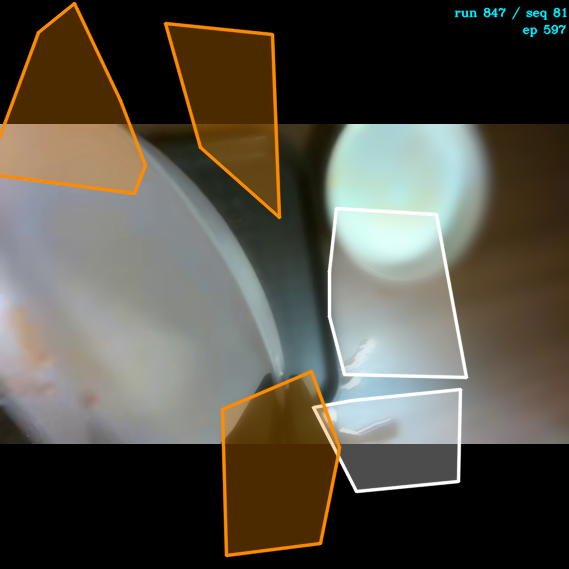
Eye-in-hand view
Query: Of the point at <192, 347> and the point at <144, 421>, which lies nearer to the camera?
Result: point at <192, 347>
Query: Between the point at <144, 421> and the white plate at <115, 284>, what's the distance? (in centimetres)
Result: 6.5
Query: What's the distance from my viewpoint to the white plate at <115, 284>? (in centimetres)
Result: 10.7
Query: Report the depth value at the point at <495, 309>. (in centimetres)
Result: 37.4
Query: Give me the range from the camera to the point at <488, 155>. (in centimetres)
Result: 34.1
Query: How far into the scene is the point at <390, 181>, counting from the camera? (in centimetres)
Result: 30.7
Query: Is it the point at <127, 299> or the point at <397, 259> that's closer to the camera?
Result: point at <127, 299>
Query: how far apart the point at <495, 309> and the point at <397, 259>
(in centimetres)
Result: 16.8
